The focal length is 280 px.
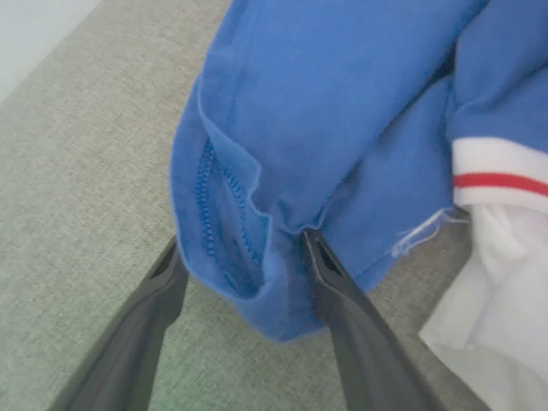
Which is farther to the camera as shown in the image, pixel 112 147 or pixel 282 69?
pixel 112 147

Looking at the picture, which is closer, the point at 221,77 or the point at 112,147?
the point at 221,77

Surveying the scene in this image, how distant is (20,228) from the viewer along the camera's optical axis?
142mm

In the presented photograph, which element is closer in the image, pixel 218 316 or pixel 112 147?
pixel 218 316

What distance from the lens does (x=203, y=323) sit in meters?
0.11

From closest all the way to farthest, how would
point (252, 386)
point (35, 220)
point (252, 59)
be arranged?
point (252, 386)
point (252, 59)
point (35, 220)

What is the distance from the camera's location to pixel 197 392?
0.327 feet

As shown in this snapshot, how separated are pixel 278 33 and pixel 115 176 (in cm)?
10.6

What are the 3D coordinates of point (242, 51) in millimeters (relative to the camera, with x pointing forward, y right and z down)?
(120, -14, -67)

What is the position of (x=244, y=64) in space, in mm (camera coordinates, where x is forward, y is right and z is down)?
(119, -13, -60)

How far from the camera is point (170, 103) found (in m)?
0.15

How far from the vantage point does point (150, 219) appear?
0.13 meters

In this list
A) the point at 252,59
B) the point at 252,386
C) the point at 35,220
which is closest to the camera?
the point at 252,386

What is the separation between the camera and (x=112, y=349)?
0.197 feet

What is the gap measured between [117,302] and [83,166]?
0.260 ft

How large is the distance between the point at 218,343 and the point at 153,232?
5.6cm

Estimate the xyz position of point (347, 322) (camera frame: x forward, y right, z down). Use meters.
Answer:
(0.069, 0.017, 0.028)

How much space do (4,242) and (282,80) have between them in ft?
0.55

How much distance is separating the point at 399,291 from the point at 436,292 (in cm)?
1.3

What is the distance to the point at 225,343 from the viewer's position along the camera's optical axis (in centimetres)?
10.4

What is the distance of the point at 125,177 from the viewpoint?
0.14 metres

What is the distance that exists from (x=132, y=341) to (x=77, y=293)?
0.268 feet

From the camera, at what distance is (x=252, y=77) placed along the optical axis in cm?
11.7
